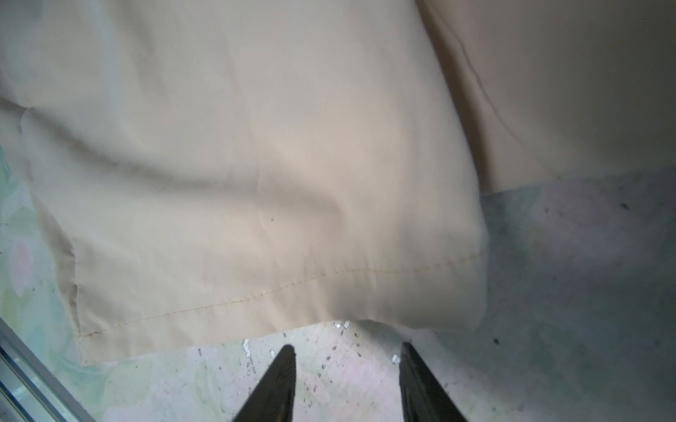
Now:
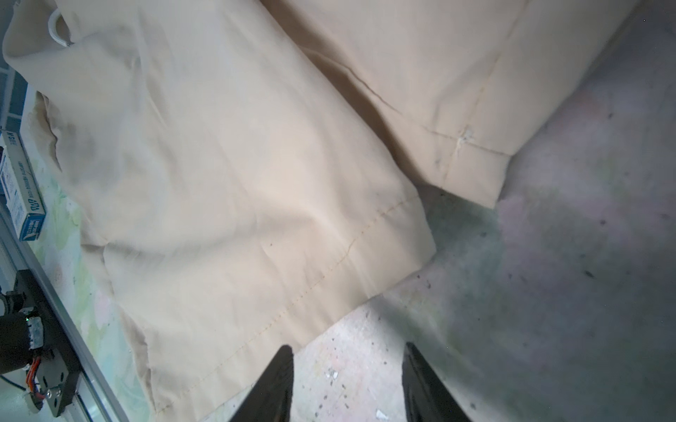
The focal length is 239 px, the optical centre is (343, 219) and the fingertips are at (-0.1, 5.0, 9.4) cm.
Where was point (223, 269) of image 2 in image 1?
[199, 217]
